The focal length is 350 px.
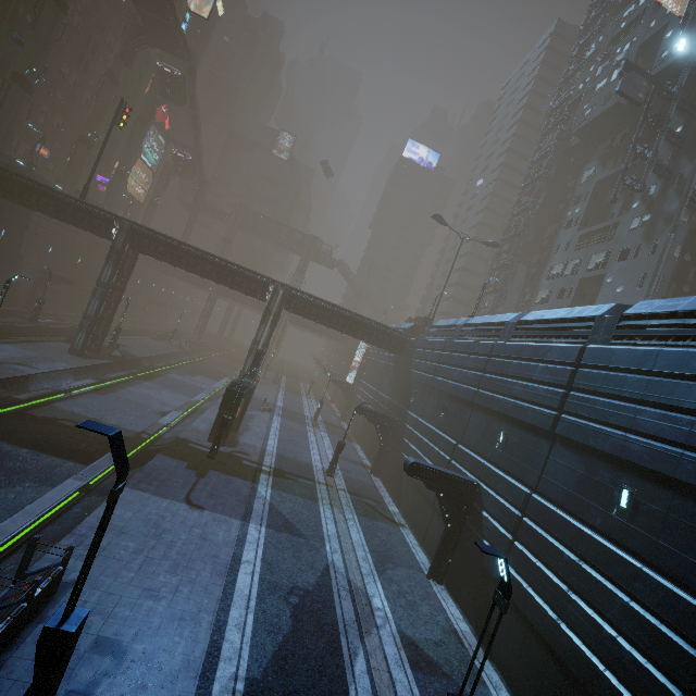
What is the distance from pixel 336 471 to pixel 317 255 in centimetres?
6125

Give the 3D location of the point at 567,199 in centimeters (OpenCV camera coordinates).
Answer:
(2656, -1800, 4219)

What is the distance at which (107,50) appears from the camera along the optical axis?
51.1 metres

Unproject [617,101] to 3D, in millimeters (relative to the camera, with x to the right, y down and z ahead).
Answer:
(27264, -24950, 35250)

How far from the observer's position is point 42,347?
2802 centimetres

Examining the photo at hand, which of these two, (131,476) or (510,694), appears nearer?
(510,694)

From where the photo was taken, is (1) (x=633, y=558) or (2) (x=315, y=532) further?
(2) (x=315, y=532)

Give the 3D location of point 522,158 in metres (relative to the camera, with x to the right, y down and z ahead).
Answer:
(33.51, -36.43, 66.81)

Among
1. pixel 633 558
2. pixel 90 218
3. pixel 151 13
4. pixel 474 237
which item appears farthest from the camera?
pixel 474 237

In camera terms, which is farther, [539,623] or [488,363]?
[488,363]

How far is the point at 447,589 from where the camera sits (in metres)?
15.7

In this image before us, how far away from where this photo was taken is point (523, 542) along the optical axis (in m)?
12.7

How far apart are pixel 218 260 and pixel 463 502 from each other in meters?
26.1

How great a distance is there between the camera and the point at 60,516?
12.8 m

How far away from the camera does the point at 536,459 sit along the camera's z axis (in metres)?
13.8

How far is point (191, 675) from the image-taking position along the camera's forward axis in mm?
8078

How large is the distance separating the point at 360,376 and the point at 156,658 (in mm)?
40032

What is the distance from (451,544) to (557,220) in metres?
41.7

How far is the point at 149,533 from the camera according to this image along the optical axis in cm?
1209

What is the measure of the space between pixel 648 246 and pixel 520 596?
3088cm

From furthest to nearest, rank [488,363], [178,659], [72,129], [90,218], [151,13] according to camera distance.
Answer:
[72,129]
[151,13]
[90,218]
[488,363]
[178,659]

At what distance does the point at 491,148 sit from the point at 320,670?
290 ft

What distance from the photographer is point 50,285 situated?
130 ft
